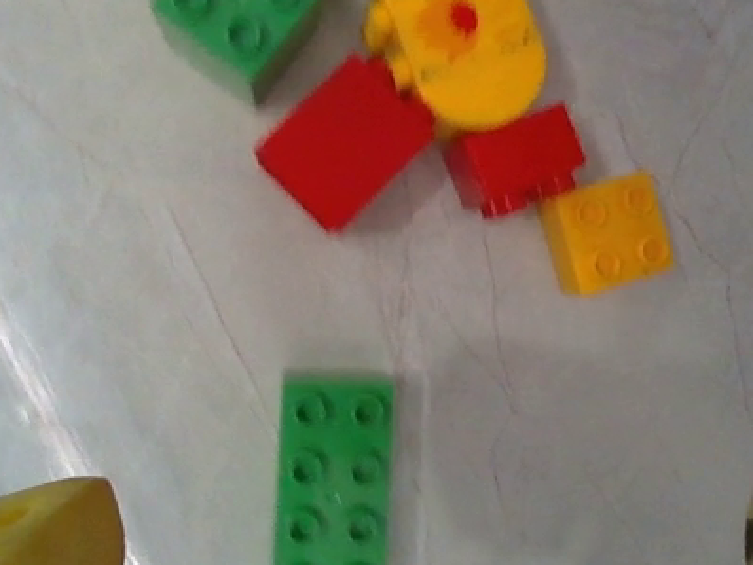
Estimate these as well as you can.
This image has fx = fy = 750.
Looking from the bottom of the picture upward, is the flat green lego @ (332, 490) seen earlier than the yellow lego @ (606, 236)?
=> yes
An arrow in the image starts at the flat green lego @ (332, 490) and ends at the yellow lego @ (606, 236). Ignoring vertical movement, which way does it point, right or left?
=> right
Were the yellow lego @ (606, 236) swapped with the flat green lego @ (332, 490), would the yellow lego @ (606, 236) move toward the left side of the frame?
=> yes
